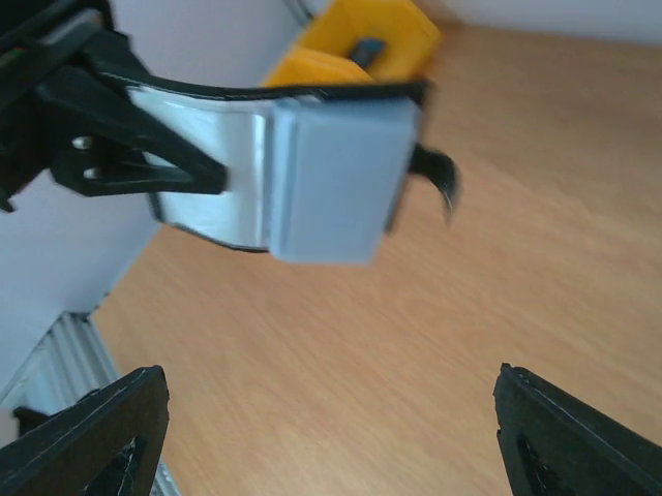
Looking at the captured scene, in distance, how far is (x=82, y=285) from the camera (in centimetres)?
75.1

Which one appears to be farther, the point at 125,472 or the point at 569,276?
the point at 569,276

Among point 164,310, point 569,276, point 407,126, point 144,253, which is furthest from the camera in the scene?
point 144,253

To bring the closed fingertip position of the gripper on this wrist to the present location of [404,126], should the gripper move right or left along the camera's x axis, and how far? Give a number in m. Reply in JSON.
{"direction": "right", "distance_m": 0.028}

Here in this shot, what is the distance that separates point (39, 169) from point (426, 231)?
0.363 metres

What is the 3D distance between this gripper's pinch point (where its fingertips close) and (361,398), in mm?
342

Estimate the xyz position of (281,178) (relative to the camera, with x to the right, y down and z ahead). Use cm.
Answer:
(-1.9, -2.7, 16.6)

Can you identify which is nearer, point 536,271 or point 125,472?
point 125,472

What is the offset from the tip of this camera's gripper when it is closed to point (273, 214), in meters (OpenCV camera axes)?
(-0.025, -0.047, 0.084)

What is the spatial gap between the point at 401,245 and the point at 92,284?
611 millimetres

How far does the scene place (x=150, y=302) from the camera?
2.115 feet

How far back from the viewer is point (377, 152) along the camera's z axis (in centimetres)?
15.9

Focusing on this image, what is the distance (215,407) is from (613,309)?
43.5 centimetres

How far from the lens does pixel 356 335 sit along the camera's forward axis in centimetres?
44.5

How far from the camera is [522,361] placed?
355mm

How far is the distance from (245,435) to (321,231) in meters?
0.369

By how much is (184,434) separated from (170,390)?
68 millimetres

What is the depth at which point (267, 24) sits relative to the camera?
0.757 metres

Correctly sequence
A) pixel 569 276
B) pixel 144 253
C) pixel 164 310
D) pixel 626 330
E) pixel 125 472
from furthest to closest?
1. pixel 144 253
2. pixel 164 310
3. pixel 569 276
4. pixel 626 330
5. pixel 125 472

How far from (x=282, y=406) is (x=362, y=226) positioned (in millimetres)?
338

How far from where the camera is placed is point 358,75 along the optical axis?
0.518 m

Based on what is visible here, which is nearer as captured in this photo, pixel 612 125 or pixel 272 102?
pixel 272 102

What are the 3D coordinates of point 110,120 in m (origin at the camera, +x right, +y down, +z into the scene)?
(-0.090, -0.051, 0.167)

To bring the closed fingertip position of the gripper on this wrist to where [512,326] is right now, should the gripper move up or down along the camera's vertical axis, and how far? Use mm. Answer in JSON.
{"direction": "down", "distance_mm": 41}

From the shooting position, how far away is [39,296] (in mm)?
710

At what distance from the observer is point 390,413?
0.393m

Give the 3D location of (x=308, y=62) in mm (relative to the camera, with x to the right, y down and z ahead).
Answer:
(-27, -256, 568)
